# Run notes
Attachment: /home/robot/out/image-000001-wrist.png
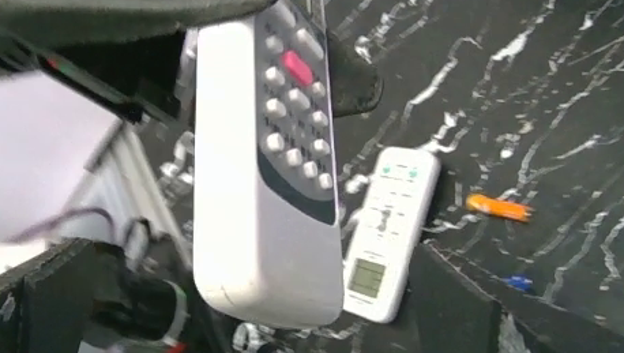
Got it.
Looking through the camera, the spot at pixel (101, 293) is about 49.4 centimetres away.
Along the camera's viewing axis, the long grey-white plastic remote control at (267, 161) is 13.3 centimetres out.
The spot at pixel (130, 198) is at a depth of 74.0 centimetres.
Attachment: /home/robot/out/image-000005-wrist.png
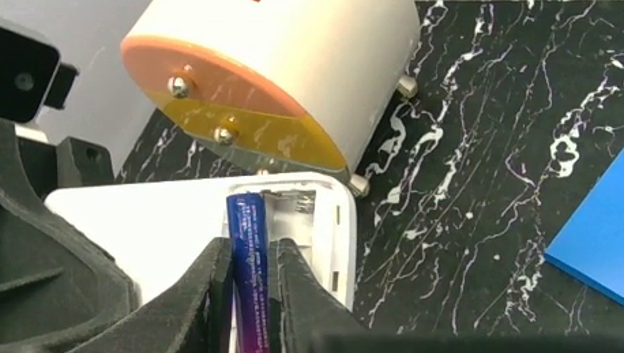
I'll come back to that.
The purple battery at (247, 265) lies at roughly 14.3 centimetres from the camera.
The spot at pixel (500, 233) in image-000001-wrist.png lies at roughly 41.2 centimetres from the camera.
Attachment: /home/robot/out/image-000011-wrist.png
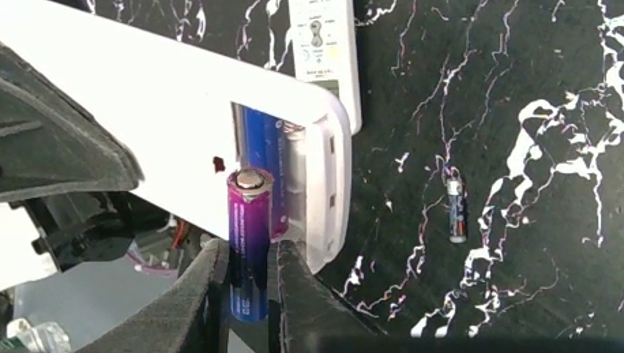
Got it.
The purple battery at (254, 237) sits 13.8 centimetres from the camera.
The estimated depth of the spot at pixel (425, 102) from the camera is 39.8 centimetres.
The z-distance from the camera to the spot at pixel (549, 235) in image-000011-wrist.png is 36.5 centimetres.
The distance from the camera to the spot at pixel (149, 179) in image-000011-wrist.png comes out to 17.3 centimetres.
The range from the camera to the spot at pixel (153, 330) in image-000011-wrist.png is 8.5 centimetres.
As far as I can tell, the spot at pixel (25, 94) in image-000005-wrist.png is 26.7 centimetres from the camera.
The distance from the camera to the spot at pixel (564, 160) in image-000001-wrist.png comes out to 40.0 centimetres.
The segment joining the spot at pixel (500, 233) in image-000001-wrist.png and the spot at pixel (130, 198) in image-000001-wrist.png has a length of 48.8 centimetres.
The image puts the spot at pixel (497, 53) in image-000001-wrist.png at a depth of 46.0 centimetres.
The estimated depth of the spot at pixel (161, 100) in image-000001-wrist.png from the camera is 22.3 centimetres.
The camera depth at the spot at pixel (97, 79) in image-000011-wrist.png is 16.2 centimetres.
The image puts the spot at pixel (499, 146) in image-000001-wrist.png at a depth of 43.3 centimetres.
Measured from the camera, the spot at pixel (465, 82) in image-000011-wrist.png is 37.8 centimetres away.
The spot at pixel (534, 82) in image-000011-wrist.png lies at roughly 35.1 centimetres from the camera.
